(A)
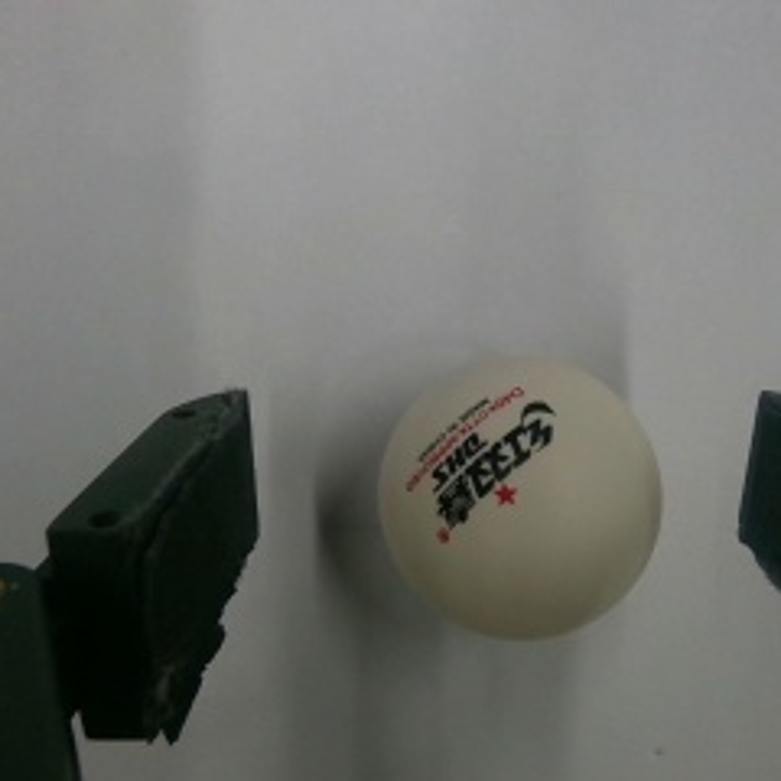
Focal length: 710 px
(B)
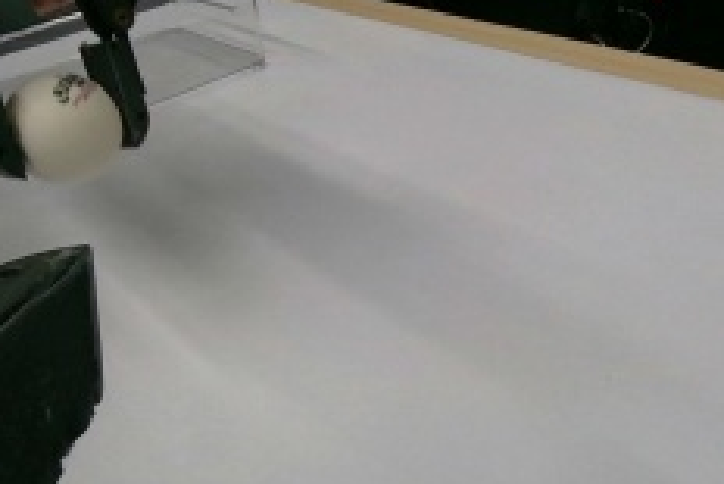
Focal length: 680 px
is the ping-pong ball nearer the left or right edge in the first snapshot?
Right.
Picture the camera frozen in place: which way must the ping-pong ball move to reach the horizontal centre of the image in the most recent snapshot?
Right.
